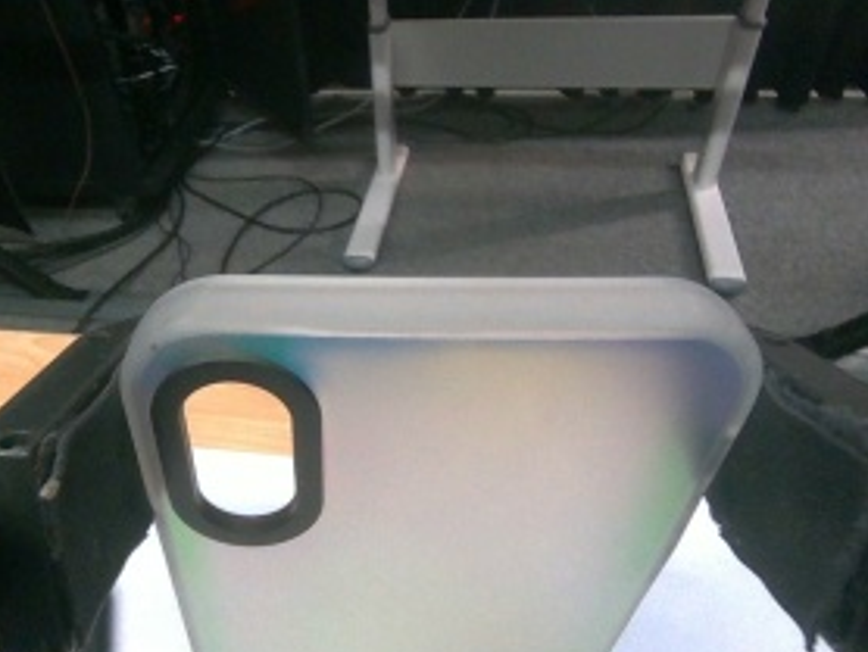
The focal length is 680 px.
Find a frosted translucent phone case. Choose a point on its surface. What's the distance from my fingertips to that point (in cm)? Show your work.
Where the fingertips would meet: pixel (407, 370), depth ≈ 11.2 cm
Frosted translucent phone case: pixel (519, 407), depth ≈ 6.8 cm
Forward = object depth - fingertip depth = 6.8 - 11.2 = -4.4 cm
Right of the fingertips ≈ 0.8 cm
Down from the fingertips ≈ 0.0 cm
Total distance = sqrt(forward^2 + right^2 + down^2) = sqrt((-4.4)^2 + 0.8^2 + 0.0^2) = 4.5 cm
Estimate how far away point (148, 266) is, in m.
1.543
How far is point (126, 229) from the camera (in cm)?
162.1
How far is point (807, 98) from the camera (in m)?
1.815
